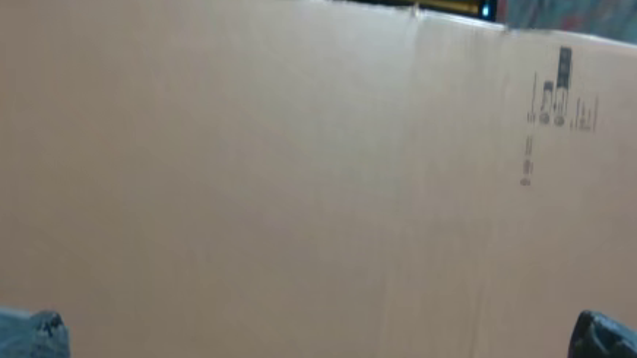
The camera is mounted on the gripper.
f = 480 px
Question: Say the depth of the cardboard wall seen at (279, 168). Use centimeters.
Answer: 68.9 centimeters.

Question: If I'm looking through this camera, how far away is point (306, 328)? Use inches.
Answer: 26.5 inches.

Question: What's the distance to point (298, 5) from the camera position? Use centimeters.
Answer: 71.0 centimeters.

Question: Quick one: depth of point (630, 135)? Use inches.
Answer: 28.9 inches.

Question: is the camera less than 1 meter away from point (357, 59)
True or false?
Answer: True.

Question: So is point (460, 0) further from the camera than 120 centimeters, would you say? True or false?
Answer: True.

